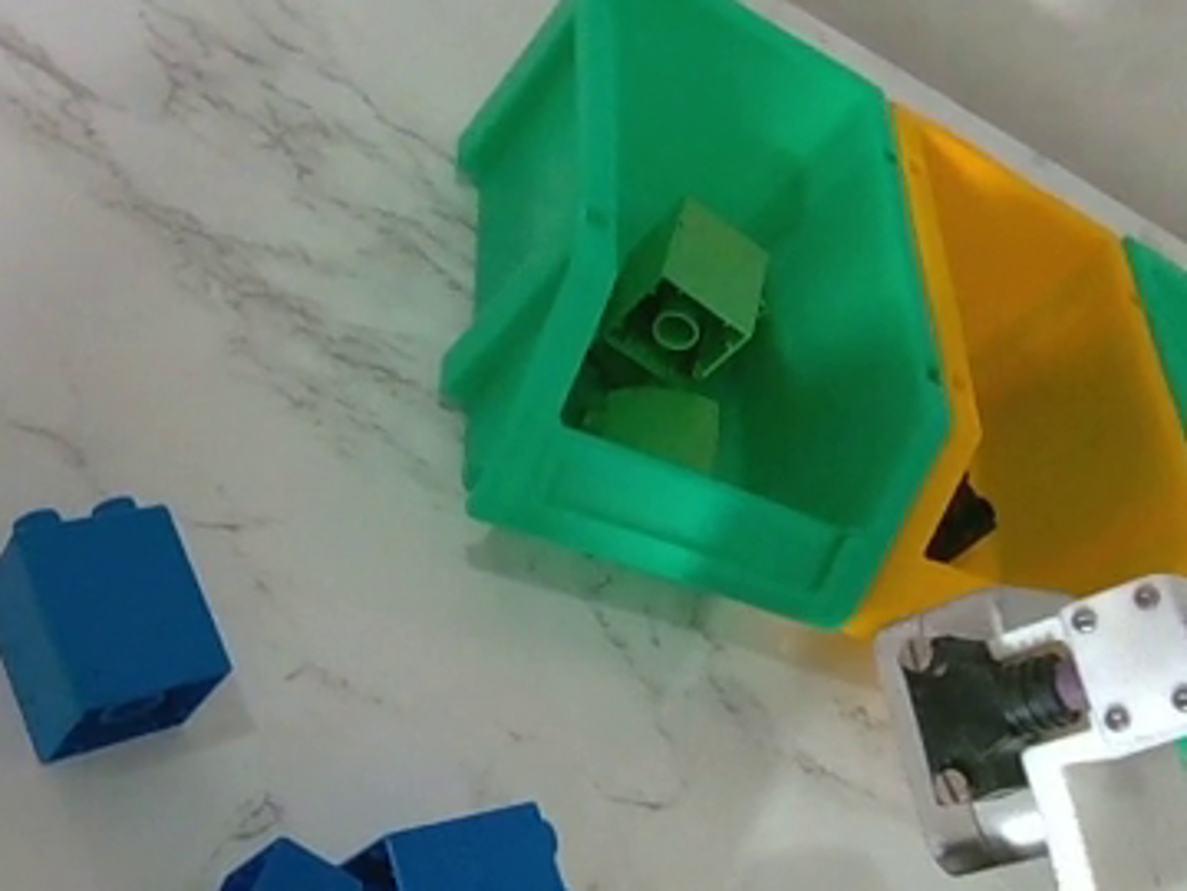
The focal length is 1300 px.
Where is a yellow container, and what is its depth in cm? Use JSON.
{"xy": [1066, 437], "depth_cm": 46.8}
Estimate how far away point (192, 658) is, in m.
0.25
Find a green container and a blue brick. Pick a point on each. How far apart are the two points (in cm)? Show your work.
Green container: at (657, 97), depth ≈ 41.0 cm
Blue brick: at (93, 602), depth ≈ 24.7 cm
Difference in the image plane ≈ 19.5 cm
Depth difference = 41.0 - 24.7 = 16.3 cm
Total distance = sqrt(difference in the image plane^2 + depth difference^2) = sqrt(19.5^2 + 16.3^2) = 25.4 cm
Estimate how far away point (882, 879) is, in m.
0.38
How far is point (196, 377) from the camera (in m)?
0.32
